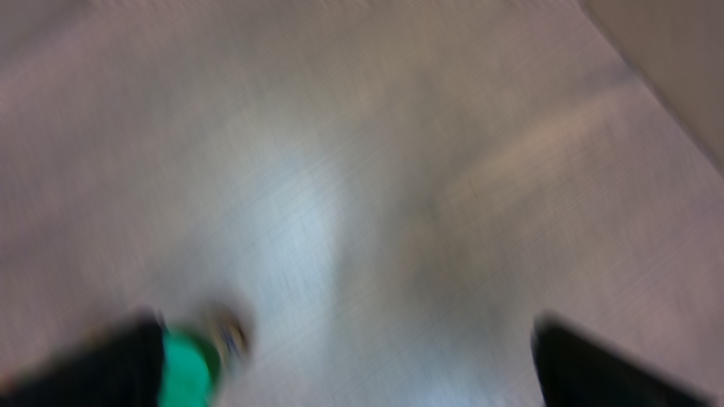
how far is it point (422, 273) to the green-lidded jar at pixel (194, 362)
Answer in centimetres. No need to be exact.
21 cm.
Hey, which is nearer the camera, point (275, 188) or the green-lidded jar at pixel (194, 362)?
The green-lidded jar at pixel (194, 362).
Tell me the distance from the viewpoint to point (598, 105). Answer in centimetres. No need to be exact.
37 cm.
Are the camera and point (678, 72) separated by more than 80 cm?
No.
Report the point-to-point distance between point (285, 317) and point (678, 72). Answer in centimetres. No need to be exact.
47 cm.
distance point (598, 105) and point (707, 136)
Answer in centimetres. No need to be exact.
12 cm.
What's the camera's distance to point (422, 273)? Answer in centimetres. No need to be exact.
36 cm.
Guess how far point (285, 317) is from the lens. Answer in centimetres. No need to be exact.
35 cm.
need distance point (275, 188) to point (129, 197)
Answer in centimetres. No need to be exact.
14 cm.
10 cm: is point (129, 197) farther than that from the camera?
Yes.
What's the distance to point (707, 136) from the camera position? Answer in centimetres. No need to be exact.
37 cm.
